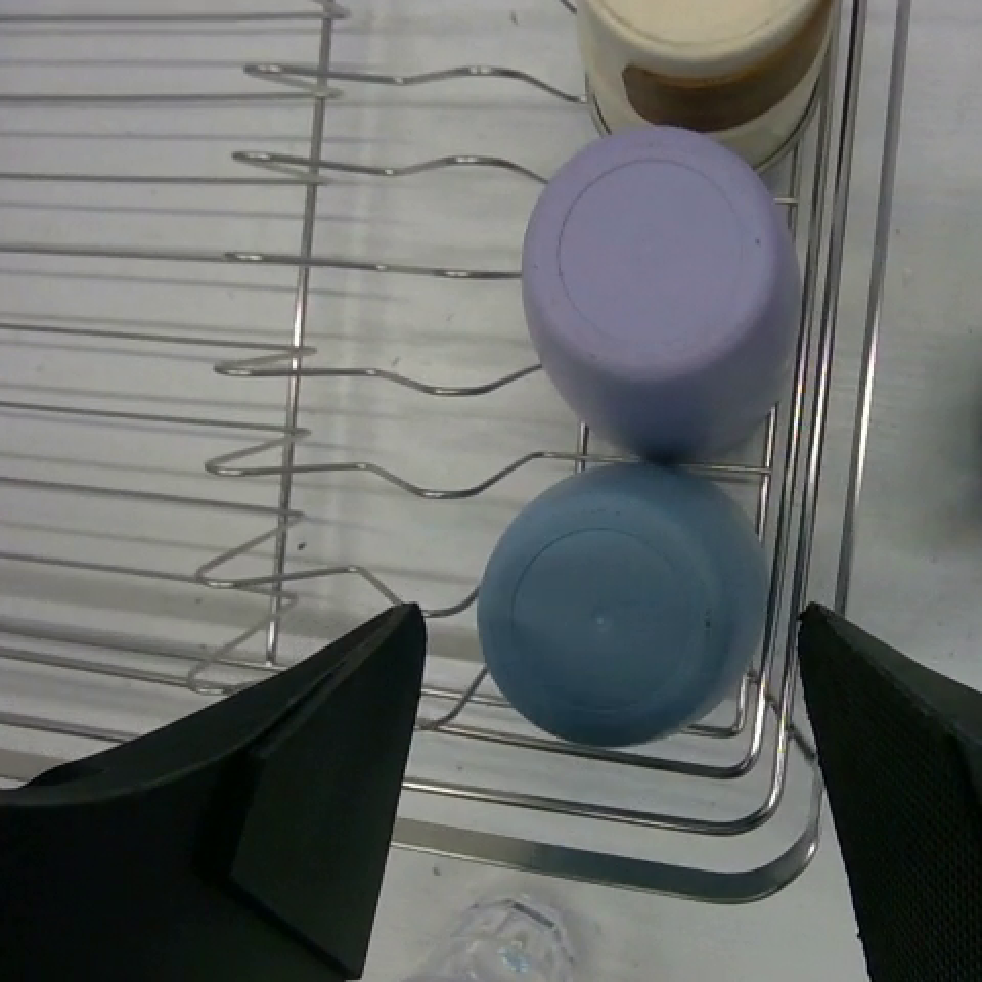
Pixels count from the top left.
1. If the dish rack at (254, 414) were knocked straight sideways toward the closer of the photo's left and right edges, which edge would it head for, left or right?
Left
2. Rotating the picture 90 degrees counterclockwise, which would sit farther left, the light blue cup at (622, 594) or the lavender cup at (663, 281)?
The lavender cup
